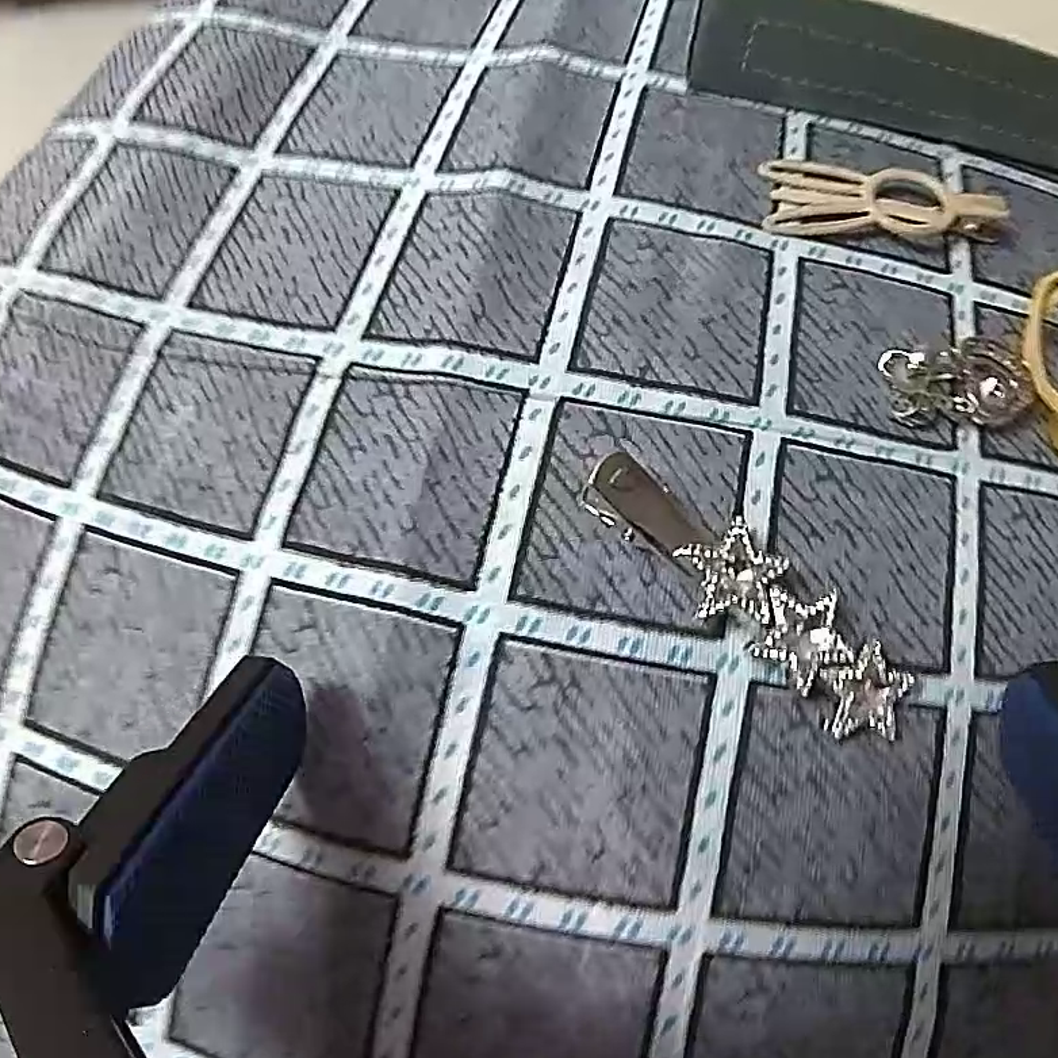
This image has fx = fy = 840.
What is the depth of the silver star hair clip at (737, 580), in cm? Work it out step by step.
Actual size ≈ 6.4 cm
Opposite edges: (600, 461), (895, 717)
Apparent size = sqrt((895 - 600)^2 + (717 - 461)^2) = 391 px
Depth = focal length * actual size / apparent size = 840 * 6.4 / 391 = 13.7 cm
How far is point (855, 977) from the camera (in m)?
0.104
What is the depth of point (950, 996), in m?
0.103
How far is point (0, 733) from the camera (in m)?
0.101
